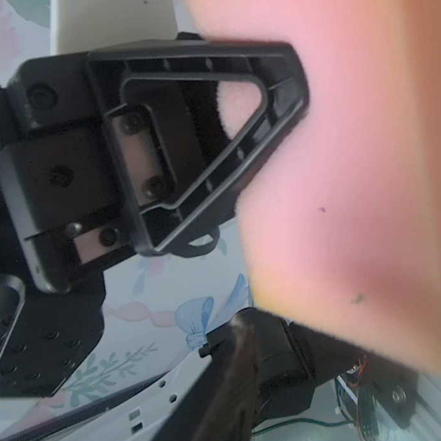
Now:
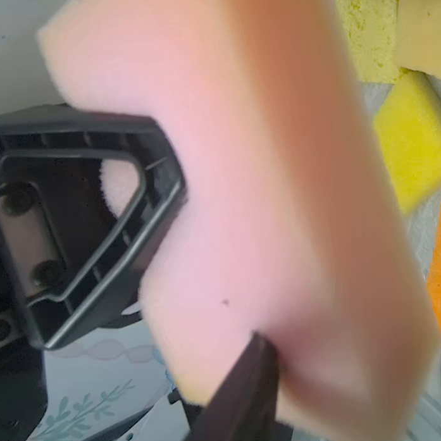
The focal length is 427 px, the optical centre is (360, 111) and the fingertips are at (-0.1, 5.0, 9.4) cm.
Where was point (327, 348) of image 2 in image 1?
[413, 255]
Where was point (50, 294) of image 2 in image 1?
[162, 203]
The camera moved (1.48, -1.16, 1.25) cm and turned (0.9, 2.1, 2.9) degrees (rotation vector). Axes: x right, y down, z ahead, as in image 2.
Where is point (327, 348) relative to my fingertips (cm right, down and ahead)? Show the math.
In image 1: (413, 255)
Lens distortion: small
With the camera's turn undone = (413, 255) rotated by (-0.9, -2.1, -2.9) degrees = (405, 259)
Parallax in y = 259 - 348 = -89 px
Pixels from centre = 259 - 111 = 148 px
Depth = (focal length * move down - pixels from centre * move ahead) / parallax = (427 * (-1.16) - 148 * 1.25) / (-89) = (-495.32 - 185) / (-89) = -680.32 / (-89) = 7.6 cm
Right of the camera: about -0.6 cm
Down from the camera: about 4.0 cm
Offset = (right, down, depth) - fingertips = (-0.6, 4.0, 7.6) - (-0.1, 5.0, 9.4) = (-0.5, -1.0, -1.8) cm
Between the fingers? maybe
